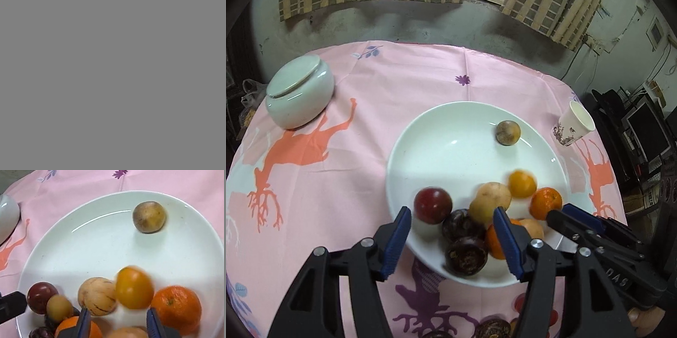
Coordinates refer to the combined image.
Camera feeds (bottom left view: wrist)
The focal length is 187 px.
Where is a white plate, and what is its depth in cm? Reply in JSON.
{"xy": [49, 244], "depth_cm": 26.5}
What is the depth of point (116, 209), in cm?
25.8
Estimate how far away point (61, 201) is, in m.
0.340
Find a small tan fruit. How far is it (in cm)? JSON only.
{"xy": [58, 309], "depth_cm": 17.6}
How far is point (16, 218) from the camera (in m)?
0.371
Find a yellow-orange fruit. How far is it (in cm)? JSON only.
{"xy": [134, 291], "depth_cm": 16.9}
